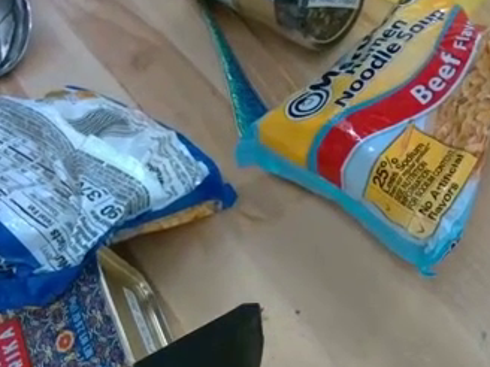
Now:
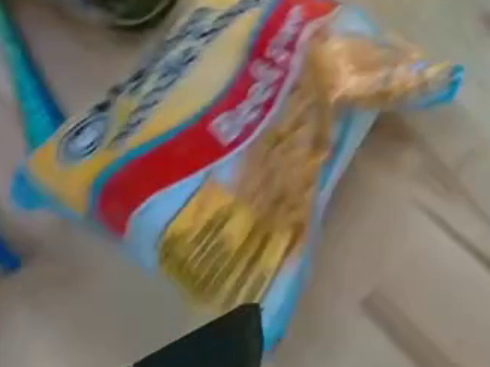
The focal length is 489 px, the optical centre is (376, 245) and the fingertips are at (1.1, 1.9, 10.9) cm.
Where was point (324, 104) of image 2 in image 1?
out of view
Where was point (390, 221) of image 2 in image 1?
out of view
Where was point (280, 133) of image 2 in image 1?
[463, 96]
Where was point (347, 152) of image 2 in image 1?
out of view
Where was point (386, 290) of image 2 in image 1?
out of view
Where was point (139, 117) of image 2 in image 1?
[357, 86]
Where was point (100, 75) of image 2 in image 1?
[291, 82]
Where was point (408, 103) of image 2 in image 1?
out of view
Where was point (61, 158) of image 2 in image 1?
[291, 117]
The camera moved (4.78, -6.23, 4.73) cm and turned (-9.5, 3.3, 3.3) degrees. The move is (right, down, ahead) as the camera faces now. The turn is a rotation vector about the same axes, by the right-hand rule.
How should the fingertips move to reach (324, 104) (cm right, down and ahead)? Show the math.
Match in image 1: out of view, so can't triangulate
Depth: about 13.7 cm
Right of the camera = (x - centre x) * depth / focal length = (324 - 376) * 13.7 / 489 = -1.5 cm
Down from the camera = (y - centre y) * depth / focal length = (104 - 245) * 13.7 / 489 = -4.0 cm
From the fingertips = (right, down, depth) - fingertips = (-1.5, -4.0, 13.7) - (1.1, 1.9, 10.9) = (-2.6, -5.9, 2.8) cm
Would closing now pinch that exact spot? no
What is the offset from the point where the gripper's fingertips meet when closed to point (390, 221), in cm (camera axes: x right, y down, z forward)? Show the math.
Match in image 1: out of view, so can't triangulate
Depth: about 18.5 cm
Right of the camera = (x - centre x) * depth / focal length = (390 - 376) * 18.5 / 489 = 0.5 cm
Down from the camera = (y - centre y) * depth / focal length = (221 - 245) * 18.5 / 489 = -0.9 cm
From the fingertips = (right, down, depth) - fingertips = (0.5, -0.9, 18.5) - (1.1, 1.9, 10.9) = (-0.6, -2.8, 7.6) cm
Would closing now pinch that exact spot? no
